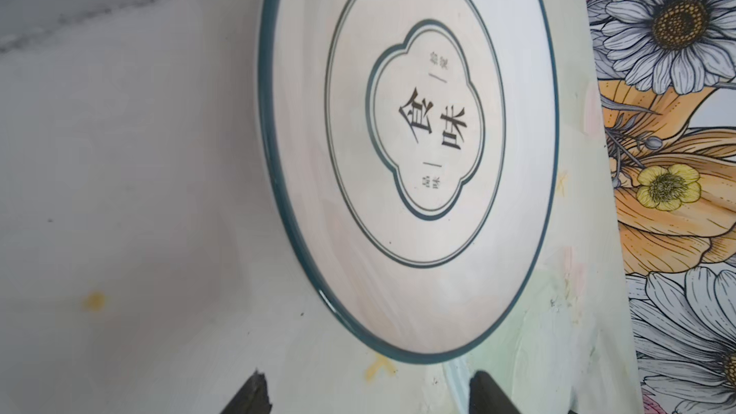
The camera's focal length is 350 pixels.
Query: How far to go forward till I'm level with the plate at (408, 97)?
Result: 98 millimeters
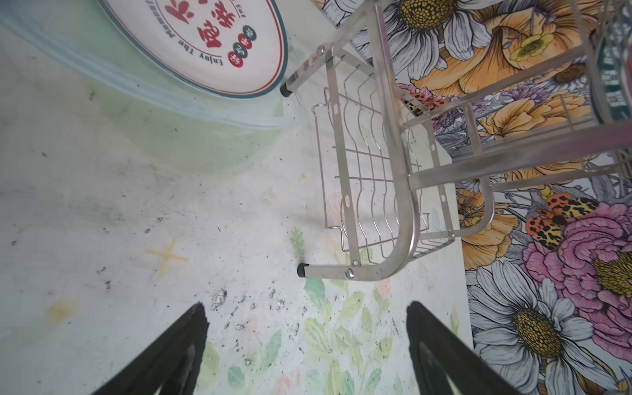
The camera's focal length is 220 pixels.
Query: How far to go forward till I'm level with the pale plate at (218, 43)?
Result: 238 millimeters
